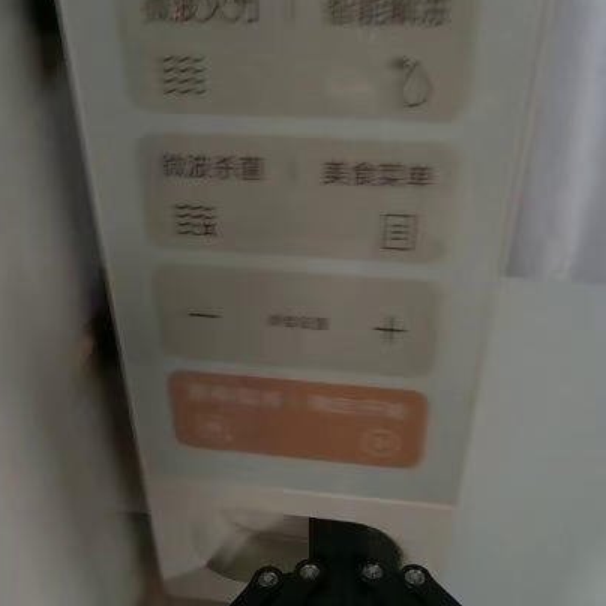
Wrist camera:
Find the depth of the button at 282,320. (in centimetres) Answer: The depth is 12.2 centimetres.
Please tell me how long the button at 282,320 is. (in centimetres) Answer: Around 5.8 centimetres long.
